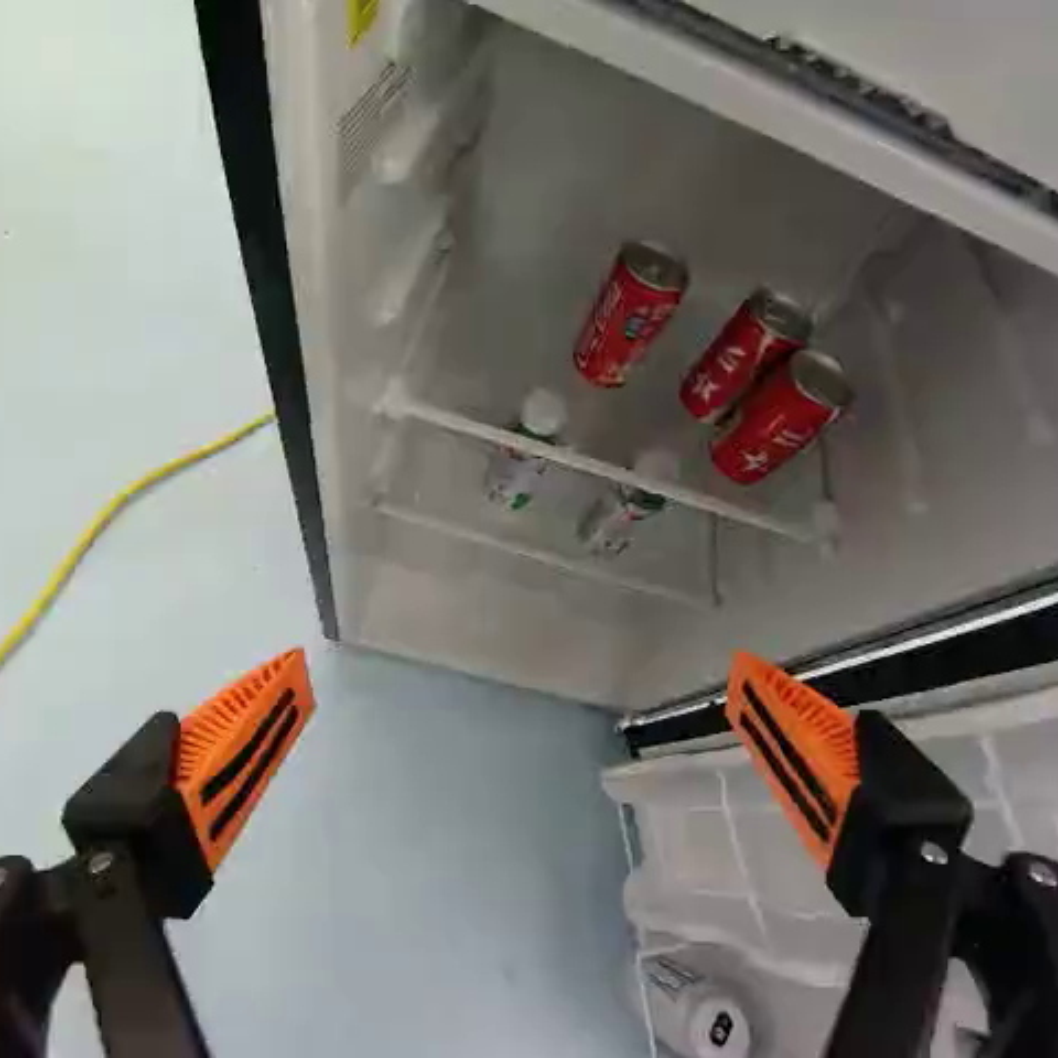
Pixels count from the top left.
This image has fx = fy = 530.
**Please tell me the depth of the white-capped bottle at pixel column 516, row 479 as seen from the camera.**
About 54.3 centimetres.

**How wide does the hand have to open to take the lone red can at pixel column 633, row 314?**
I'd put it at 5.3 centimetres.

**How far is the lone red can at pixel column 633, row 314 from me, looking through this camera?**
Estimated at 39.2 centimetres.

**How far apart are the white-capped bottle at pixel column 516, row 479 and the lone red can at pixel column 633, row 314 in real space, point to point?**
They're about 20.3 centimetres apart.

